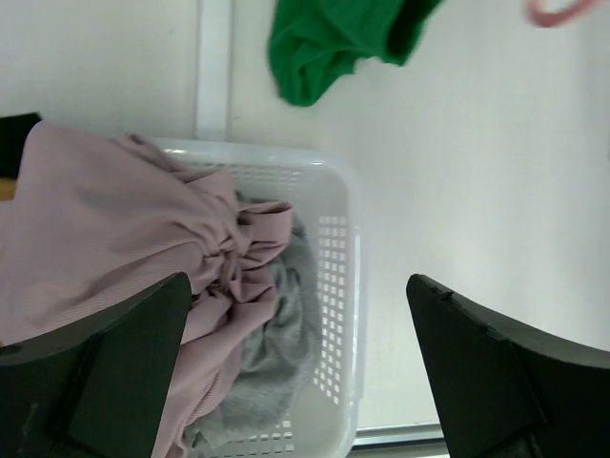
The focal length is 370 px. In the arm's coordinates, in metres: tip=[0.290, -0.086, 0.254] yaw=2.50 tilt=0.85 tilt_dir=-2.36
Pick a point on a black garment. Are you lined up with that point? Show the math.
Black garment: pixel (15, 128)
Where the gripper would land if lowered vertically: (270, 248)
Error right in the image ≈ -0.174 m
Error up in the image ≈ 0.084 m
Image right, in the arm's axes = (cos(yaw), sin(yaw)) = (cos(2.50), sin(2.50)) = (-0.801, 0.598)
Image up, in the arm's axes = (-sin(yaw), cos(yaw)) = (-0.598, -0.801)
Move = error right · image right + error up · image up = -0.174 · (-0.801, 0.598) + 0.084 · (-0.598, -0.801) = (0.089, -0.171) m
Target = tip + move = (0.290, -0.086) + (0.089, -0.171) = (0.379, -0.257) m
Length of the move = √(0.089² + (-0.171)²) = 0.193 m
Lined up (within 0.02 m)? 0.193 ≥ 0.02, so no
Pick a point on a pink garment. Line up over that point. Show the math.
Pink garment: pixel (109, 217)
Where the gripper would land if lowered vertically: (270, 248)
Error right in the image ≈ -0.105 m
Error up in the image ≈ 0.025 m
Image right, in the arm's axes = (cos(yaw), sin(yaw)) = (cos(2.50), sin(2.50)) = (-0.801, 0.598)
Image up, in the arm's axes = (-sin(yaw), cos(yaw)) = (-0.598, -0.801)
Move = error right · image right + error up · image up = -0.105 · (-0.801, 0.598) + 0.025 · (-0.598, -0.801) = (0.069, -0.083) m
Target = tip + move = (0.290, -0.086) + (0.069, -0.083) = (0.359, -0.169) m
Length of the move = √(0.069² + (-0.083)²) = 0.108 m
Lined up to begin with (within 0.02 m)? 0.108 ≥ 0.02, so no
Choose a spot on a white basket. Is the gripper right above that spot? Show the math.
White basket: pixel (315, 181)
Where the gripper would land if lowered vertically: (270, 248)
Error right in the image ≈ 0.037 m
Error up in the image ≈ 0.059 m
Image right, in the arm's axes = (cos(yaw), sin(yaw)) = (cos(2.50), sin(2.50)) = (-0.801, 0.598)
Image up, in the arm's axes = (-sin(yaw), cos(yaw)) = (-0.598, -0.801)
Move = error right · image right + error up · image up = 0.037 · (-0.801, 0.598) + 0.059 · (-0.598, -0.801) = (-0.065, -0.025) m
Target = tip + move = (0.290, -0.086) + (-0.065, -0.025) = (0.225, -0.111) m
Length of the move = √((-0.065)² + (-0.025)²) = 0.070 m
Lined up (within 0.02 m)? 0.070 ≥ 0.02, so no
